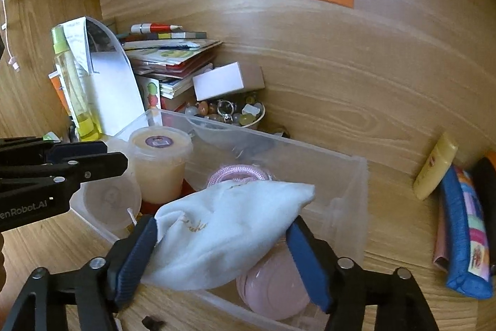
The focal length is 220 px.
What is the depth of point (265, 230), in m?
0.104
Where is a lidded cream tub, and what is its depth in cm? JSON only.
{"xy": [160, 162], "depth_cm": 19.6}
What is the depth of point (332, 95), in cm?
26.0
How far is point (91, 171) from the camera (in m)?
0.130
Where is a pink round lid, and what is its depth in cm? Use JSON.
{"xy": [273, 287], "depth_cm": 12.5}
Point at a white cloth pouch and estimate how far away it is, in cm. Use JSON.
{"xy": [223, 230], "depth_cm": 10.5}
